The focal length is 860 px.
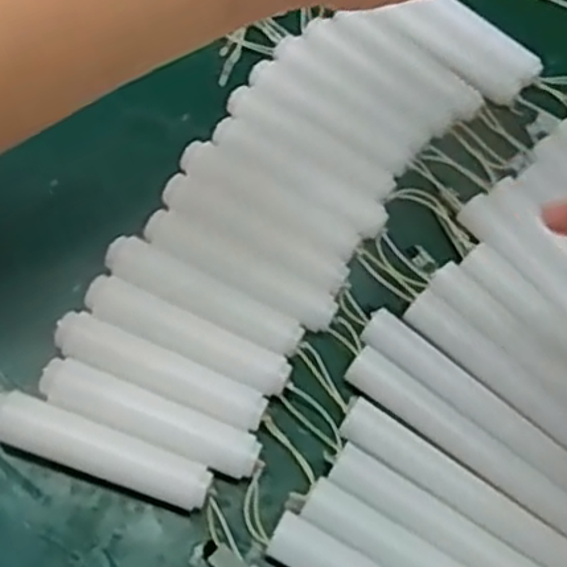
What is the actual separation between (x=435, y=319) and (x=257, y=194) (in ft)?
0.316

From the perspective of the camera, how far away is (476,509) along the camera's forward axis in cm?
33.5

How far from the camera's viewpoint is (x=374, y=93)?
419 mm

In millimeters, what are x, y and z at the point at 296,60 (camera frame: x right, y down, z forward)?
(6, -112, 424)

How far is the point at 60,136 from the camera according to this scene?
16.08 inches

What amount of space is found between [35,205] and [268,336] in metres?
0.134

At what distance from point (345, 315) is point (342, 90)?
0.118 meters

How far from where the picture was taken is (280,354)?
0.358 metres

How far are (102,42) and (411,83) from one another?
0.588 ft

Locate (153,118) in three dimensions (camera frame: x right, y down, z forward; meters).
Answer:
(-0.065, -0.082, 0.422)

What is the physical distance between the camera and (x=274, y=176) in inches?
15.63

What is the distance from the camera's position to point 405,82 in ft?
1.389

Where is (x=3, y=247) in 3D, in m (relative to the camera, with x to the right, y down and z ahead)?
(-0.133, -0.017, 0.405)

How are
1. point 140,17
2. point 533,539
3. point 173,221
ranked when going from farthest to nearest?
point 173,221, point 533,539, point 140,17

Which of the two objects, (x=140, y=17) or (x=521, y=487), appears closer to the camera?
(x=140, y=17)

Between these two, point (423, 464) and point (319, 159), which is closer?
point (423, 464)

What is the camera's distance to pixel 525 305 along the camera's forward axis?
1.240ft

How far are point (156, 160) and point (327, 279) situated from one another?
109 millimetres

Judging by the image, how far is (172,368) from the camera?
1.155 ft

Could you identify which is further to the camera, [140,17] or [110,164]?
[110,164]

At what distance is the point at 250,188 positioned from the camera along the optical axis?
0.393 meters

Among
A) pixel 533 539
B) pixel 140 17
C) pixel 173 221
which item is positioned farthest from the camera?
pixel 173 221
